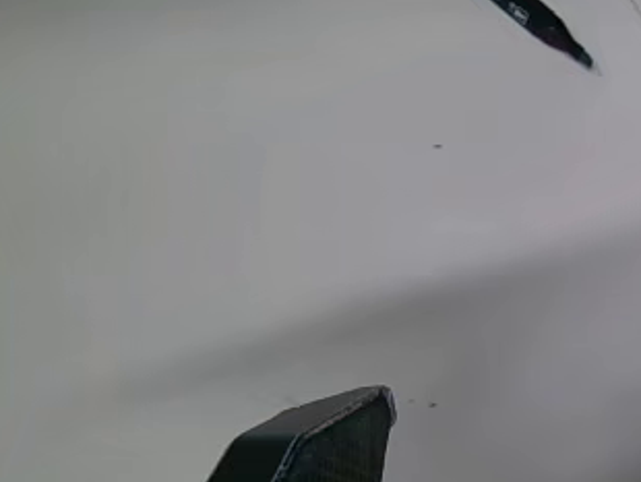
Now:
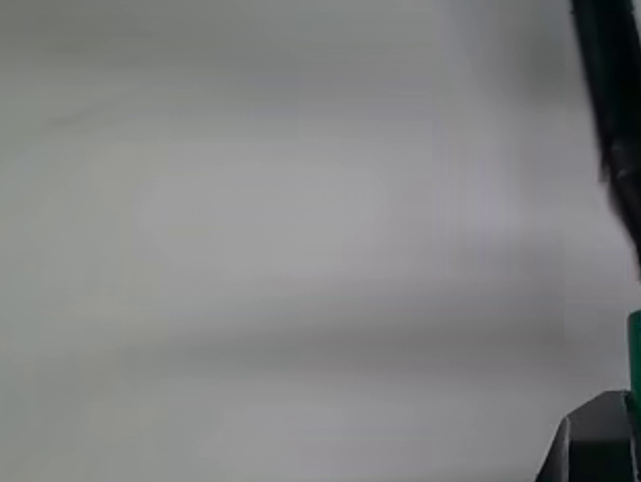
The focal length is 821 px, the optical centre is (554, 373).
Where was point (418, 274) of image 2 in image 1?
[189, 110]
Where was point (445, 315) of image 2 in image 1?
[219, 135]
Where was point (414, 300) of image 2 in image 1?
[190, 129]
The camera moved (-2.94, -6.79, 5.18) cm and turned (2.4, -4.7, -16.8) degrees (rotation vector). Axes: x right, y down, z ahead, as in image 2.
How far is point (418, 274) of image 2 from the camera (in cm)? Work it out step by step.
In image 1: (189, 110)
Lens distortion: small
With the camera's turn undone = (189, 110) rotated by (-2.4, 4.7, 16.8) degrees = (352, 73)
Parallax in y = 73 - 274 = -201 px
Pixels from centre = 73 - 373 = -300 px
Depth = (focal length × move down - pixels from centre × move ahead) / parallax = (821 × (-6.79) - (-300) × 5.18) / (-201) = (-5574.59 - (-1554)) / (-201) = -4020.59 / (-201) = 20.0 cm
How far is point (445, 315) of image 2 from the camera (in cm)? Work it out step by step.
In image 1: (219, 135)
Lens distortion: small
With the camera's turn undone = (219, 135) rotated by (-2.4, 4.7, 16.8) degrees = (372, 104)
Parallax in y = 104 - 315 = -211 px
Pixels from centre = 104 - 373 = -269 px
Depth = (focal length × move down - pixels from centre × move ahead) / parallax = (821 × (-6.79) - (-269) × 5.18) / (-211) = (-5574.59 - (-1393.42)) / (-211) = -4181.17 / (-211) = 19.8 cm
